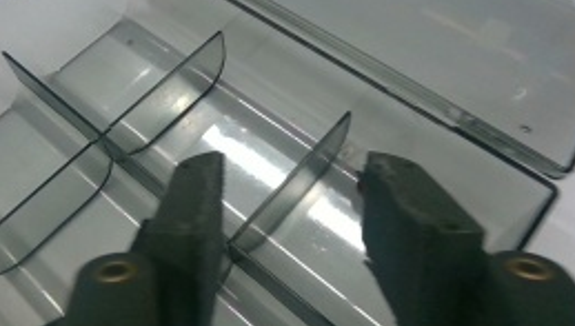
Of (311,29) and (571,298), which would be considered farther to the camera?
(311,29)

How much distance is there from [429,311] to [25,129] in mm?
174

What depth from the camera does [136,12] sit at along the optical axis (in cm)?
21.9

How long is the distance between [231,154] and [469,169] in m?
0.09

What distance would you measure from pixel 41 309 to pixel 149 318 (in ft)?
0.39

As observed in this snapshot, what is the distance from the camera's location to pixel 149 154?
0.599 feet

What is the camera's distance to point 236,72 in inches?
7.92

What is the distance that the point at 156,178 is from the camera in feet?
0.57

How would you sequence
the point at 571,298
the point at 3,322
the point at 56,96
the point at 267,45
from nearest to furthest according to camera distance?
the point at 571,298
the point at 3,322
the point at 56,96
the point at 267,45

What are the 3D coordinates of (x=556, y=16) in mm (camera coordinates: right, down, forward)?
(115, -63, 216)

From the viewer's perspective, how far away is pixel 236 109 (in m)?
0.19

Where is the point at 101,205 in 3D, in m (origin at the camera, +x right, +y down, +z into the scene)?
(-0.068, 0.015, 0.172)

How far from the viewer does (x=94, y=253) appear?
163 millimetres

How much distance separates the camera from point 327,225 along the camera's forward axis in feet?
0.55

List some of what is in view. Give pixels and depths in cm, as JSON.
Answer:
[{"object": "curved divider", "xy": [287, 189], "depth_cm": 15.1}]

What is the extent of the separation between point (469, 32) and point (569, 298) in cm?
16.9

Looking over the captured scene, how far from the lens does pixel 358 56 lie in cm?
20.6

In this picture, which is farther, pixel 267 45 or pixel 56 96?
pixel 267 45
